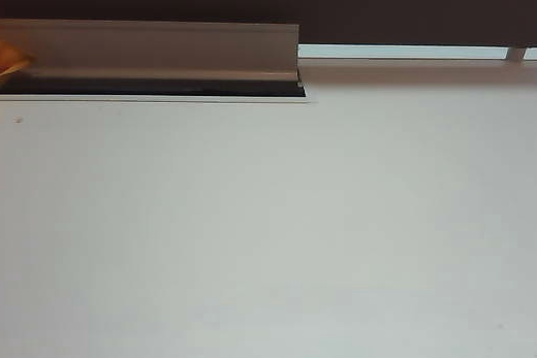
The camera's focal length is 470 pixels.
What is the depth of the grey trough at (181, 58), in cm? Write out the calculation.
Actual size ≈ 32.7 cm
Endpoints: (32, 57), (297, 59)
Apparent size = sqrt((297 - 32)^2 + (59 - 57)^2) = 265 px
Distance = focal length * actual size / apparent size = 470 * 32.7 / 265 = 58.0 cm
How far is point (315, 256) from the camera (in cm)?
31.4
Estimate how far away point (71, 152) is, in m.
0.41
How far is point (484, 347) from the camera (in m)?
0.26
